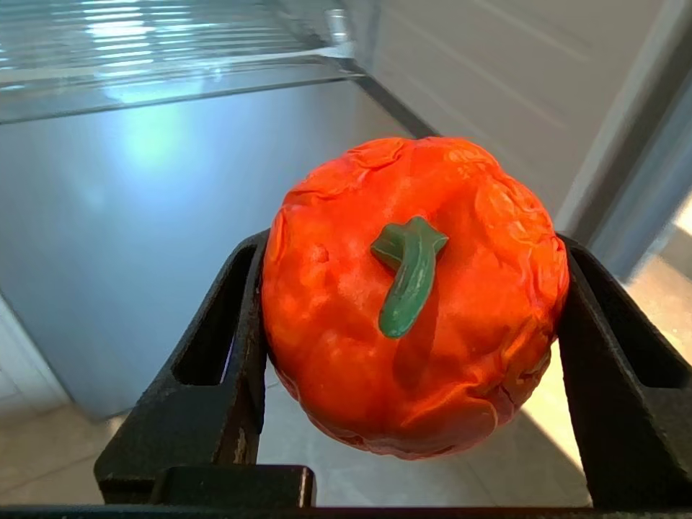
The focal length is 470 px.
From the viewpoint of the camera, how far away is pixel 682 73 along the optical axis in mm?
296

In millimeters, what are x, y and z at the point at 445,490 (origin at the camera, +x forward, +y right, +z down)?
(1064, 229, 526)

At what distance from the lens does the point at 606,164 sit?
0.353 m

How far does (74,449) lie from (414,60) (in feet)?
3.567

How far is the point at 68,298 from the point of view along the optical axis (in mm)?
857

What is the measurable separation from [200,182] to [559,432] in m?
1.034

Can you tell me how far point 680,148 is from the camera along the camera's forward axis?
32.1 cm

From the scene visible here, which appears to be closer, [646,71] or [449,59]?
[646,71]

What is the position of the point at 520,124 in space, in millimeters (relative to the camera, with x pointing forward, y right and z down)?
(411, 155, -120)

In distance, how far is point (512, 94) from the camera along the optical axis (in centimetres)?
41.0

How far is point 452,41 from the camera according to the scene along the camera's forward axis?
0.456m

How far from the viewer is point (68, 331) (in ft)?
2.985

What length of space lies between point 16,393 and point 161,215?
1.938 ft

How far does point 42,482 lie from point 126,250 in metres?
0.581

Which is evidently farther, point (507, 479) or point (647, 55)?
point (507, 479)

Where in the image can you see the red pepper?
[414, 295]

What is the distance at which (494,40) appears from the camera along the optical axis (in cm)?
41.0

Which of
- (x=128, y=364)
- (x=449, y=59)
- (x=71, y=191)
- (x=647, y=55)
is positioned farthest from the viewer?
(x=128, y=364)
